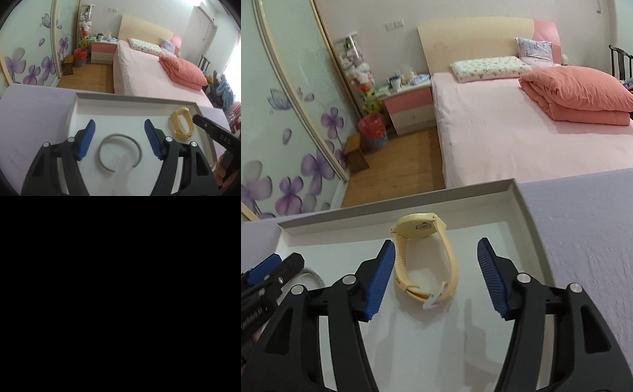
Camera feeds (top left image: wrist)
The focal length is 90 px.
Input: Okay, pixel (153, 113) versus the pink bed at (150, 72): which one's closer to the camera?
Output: pixel (153, 113)
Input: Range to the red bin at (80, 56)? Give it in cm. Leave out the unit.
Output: 139.7
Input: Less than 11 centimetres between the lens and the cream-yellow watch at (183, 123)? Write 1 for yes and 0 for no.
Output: 0
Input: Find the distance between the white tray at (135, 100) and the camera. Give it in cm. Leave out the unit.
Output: 18.1
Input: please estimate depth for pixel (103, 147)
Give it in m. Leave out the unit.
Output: 0.131
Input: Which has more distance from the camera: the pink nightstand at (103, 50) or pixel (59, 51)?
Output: pink nightstand at (103, 50)
